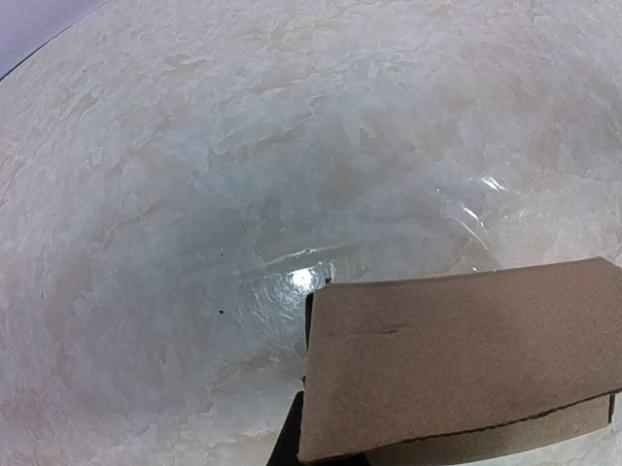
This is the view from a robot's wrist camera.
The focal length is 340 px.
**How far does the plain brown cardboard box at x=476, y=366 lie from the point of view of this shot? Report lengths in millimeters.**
64 millimeters

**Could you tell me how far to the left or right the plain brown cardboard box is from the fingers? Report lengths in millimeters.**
34 millimeters right

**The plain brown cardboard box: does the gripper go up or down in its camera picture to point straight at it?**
Up

